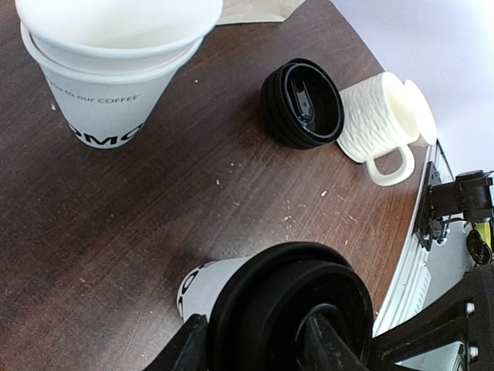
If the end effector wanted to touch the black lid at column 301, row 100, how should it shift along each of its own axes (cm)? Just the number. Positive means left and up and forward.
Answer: -4.4, 7.0, 20.0
